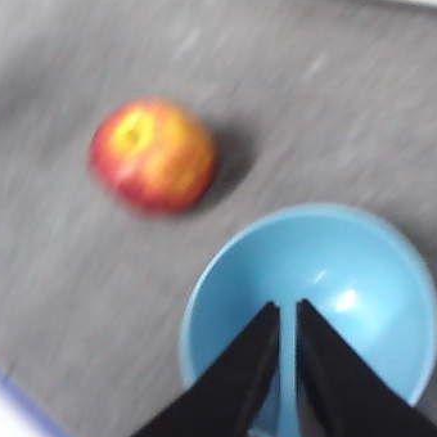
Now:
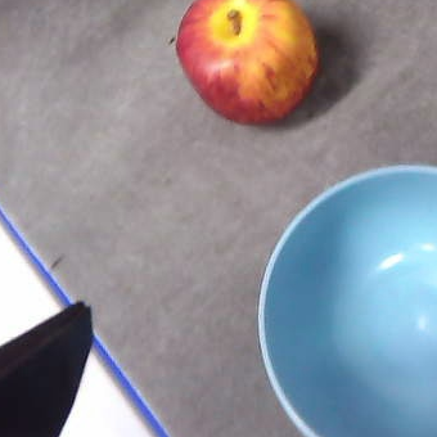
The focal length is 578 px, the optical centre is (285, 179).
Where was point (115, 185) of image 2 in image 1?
[56, 295]
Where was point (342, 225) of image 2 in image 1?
[249, 274]
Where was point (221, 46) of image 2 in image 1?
[129, 152]
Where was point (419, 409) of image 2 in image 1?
hidden
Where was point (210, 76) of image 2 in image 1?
[123, 177]
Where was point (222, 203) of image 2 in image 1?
[153, 288]
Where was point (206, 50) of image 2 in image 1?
[117, 157]
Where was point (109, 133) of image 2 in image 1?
[47, 250]
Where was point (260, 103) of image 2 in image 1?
[169, 192]
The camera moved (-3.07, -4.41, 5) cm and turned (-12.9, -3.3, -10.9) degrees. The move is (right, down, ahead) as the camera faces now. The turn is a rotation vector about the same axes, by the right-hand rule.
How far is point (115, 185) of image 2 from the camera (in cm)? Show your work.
Same point in image 1: (56, 295)
Lens distortion: small
Without the rotation = (56, 295) rotated by (12.9, 3.3, 10.9) degrees = (91, 122)
Shift in y = 122 - 185 = -63 px
Pixels from centre = 122 - 179 = -57 px
Depth = (focal length · move down - pixels from centre · move ahead) / shift = (578 · (-4.41) - (-57) · 5) / (-63) = (-2548.98 - (-285)) / (-63) = -2263.98 / (-63) = 35.9 cm
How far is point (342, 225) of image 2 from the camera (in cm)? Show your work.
Same point in image 1: (249, 274)
Lens distortion: small
Without the rotation = (249, 274) rotated by (12.9, 3.3, 10.9) degrees = (278, 138)
Shift in y = 138 - 225 = -87 px
Pixels from centre = 138 - 179 = -41 px
Depth = (focal length · move down - pixels from centre · move ahead) / shift = (578 · (-4.41) - (-41) · 5) / (-87) = (-2548.98 - (-205)) / (-87) = -2343.98 / (-87) = 26.9 cm
